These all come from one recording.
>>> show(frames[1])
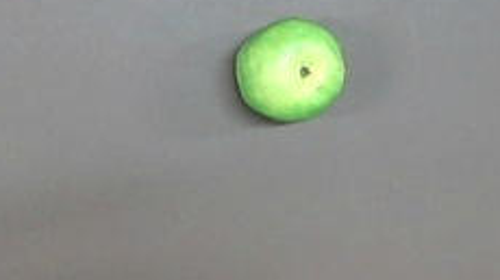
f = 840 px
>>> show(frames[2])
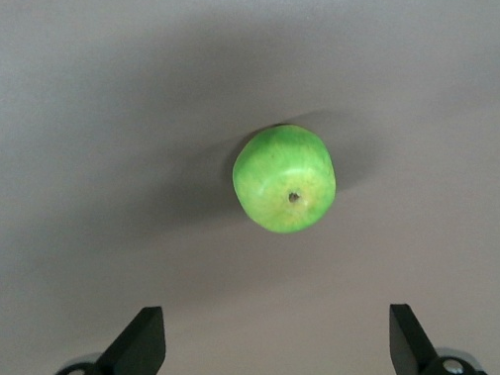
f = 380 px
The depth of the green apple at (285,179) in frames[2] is 27 centimetres.
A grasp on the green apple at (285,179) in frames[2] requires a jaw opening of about 8 centimetres.
